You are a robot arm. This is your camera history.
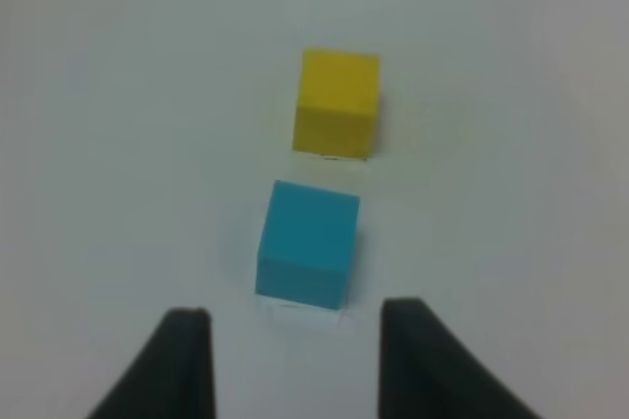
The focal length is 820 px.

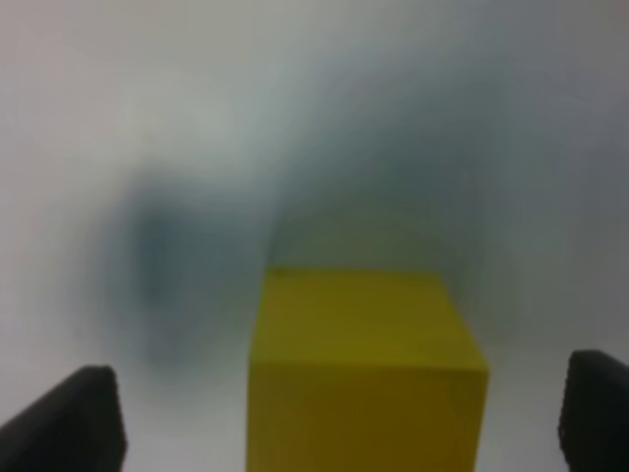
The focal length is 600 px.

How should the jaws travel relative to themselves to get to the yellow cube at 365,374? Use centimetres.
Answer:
Estimate: 0.5 centimeters right, 1.5 centimeters up and 1.7 centimeters back.
